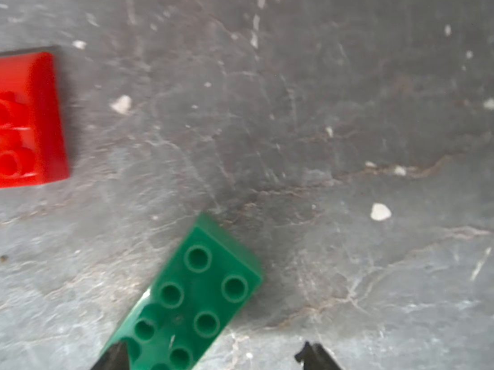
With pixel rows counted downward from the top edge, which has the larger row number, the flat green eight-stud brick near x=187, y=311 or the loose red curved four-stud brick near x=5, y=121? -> the flat green eight-stud brick
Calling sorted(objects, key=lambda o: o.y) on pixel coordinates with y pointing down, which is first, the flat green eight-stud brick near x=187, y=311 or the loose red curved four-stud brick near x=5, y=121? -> the loose red curved four-stud brick
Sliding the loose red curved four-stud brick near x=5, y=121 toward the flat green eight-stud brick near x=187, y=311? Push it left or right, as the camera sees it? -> right
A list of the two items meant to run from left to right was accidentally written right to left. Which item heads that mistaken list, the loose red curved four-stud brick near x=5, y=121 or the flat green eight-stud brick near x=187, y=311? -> the flat green eight-stud brick
